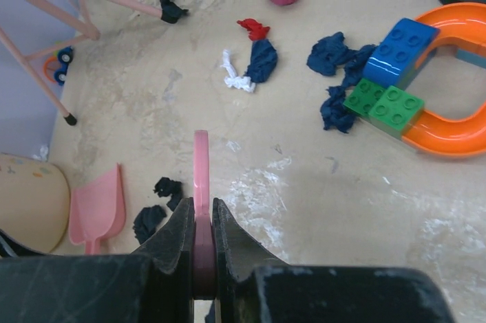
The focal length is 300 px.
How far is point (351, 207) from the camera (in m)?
0.324
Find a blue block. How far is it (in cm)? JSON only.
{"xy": [411, 36], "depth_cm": 26.2}
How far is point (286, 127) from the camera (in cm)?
38.0
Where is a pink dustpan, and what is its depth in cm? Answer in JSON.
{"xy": [97, 203], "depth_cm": 57.0}
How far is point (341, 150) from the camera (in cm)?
33.8
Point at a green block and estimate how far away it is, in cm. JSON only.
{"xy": [395, 113], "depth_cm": 26.1}
